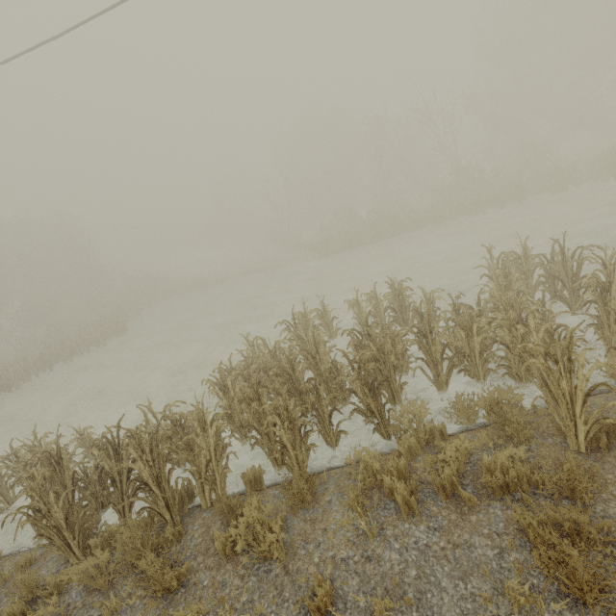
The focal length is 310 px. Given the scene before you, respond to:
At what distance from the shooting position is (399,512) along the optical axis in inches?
157

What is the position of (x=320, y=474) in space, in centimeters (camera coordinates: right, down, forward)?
(22, 282, 520)

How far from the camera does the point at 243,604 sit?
3584 mm

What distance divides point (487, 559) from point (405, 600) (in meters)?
0.95

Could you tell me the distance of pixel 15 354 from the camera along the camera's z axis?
3441 cm

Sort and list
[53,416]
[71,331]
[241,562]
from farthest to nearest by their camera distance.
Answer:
[71,331], [53,416], [241,562]

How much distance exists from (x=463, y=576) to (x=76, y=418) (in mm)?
14832

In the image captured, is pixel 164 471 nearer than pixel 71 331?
Yes

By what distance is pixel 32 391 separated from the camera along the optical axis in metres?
18.9

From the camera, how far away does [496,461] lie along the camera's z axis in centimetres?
380

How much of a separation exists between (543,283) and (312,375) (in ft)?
22.0

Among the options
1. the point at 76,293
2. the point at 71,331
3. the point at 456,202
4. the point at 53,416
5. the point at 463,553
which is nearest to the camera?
the point at 463,553

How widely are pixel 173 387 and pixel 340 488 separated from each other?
31.7ft

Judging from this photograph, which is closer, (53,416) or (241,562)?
(241,562)

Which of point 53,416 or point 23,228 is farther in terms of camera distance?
point 23,228

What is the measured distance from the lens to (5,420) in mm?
15461

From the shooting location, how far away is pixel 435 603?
302cm

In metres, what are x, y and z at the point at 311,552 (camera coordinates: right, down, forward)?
(0.04, 3.08, 3.88)

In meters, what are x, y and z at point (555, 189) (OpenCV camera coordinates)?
(16.28, -7.81, 20.23)

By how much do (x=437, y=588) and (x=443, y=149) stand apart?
34816mm
